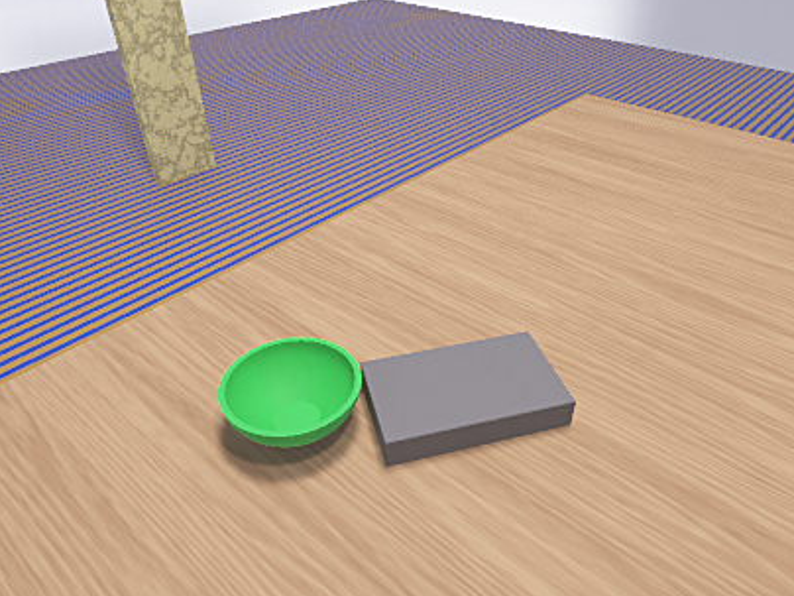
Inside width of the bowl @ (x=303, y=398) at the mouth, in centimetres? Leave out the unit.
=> 9.7
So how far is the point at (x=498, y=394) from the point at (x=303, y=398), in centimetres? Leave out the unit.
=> 15.9
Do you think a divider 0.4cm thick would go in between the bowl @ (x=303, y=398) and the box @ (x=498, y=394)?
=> Yes.
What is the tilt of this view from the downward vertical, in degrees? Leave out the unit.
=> 54
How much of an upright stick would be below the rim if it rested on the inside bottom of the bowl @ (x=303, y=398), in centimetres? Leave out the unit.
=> 4.0
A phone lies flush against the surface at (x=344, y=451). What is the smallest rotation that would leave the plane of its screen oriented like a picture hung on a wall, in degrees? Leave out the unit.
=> 90
